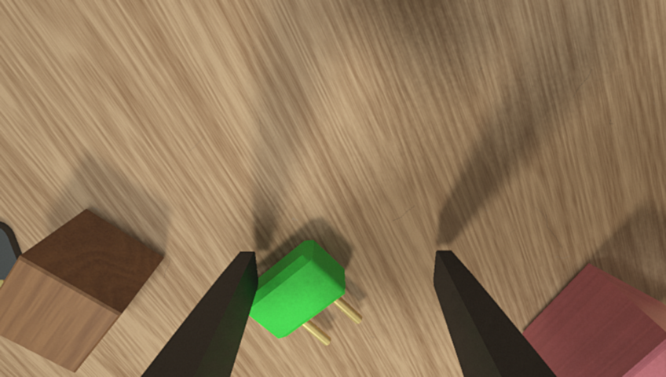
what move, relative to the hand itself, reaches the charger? 0.018 metres left, 0.010 metres down, 0.005 metres back
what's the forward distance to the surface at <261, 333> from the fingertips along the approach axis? 0.012 metres
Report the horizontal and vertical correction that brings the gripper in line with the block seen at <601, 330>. 0.101 metres right, 0.020 metres down
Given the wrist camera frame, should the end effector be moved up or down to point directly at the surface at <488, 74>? Up
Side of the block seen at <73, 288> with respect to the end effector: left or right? Left
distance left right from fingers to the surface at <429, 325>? 0.042 metres right
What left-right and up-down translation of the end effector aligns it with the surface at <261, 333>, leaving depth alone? 0.040 metres left, 0.047 metres down
